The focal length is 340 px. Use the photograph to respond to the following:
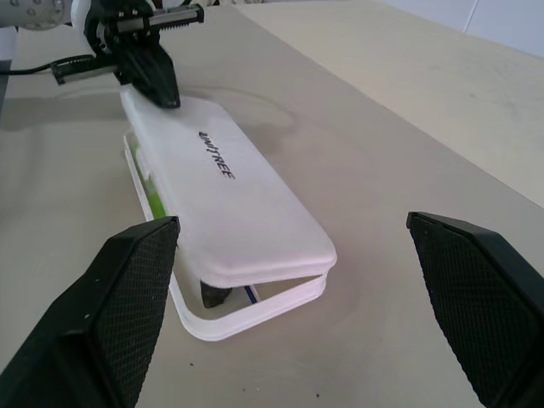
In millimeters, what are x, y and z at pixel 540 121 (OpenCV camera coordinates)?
(305, -93, 384)

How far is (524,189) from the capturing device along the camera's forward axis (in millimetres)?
288

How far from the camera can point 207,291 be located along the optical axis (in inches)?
6.88

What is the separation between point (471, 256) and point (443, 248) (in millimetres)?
11

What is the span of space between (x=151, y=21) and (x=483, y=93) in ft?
1.36

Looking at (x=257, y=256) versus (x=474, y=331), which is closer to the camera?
(x=474, y=331)

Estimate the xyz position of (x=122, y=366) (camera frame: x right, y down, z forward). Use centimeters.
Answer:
(-2.8, 3.1, 6.3)

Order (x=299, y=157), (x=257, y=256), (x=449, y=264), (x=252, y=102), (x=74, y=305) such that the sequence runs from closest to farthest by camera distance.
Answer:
(x=74, y=305) < (x=449, y=264) < (x=257, y=256) < (x=299, y=157) < (x=252, y=102)

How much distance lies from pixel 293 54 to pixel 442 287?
496mm

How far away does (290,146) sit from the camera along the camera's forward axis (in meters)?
0.32

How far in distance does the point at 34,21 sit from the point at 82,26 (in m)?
0.08

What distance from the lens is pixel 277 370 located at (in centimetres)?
16.2

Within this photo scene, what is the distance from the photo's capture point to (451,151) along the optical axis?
1.087 feet

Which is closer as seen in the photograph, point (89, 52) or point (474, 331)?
point (474, 331)

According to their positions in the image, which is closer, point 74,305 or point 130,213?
point 74,305

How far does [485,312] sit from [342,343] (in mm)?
117

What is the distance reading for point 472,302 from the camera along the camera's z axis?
0.07 metres

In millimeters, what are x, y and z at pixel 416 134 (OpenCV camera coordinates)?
(149, -72, 351)

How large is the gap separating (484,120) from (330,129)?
18.8 centimetres

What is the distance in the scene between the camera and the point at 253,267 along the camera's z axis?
0.16 m

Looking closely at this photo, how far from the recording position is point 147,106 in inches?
9.98

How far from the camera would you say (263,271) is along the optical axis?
0.16m

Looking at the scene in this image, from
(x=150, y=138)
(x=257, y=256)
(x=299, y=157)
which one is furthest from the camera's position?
(x=299, y=157)
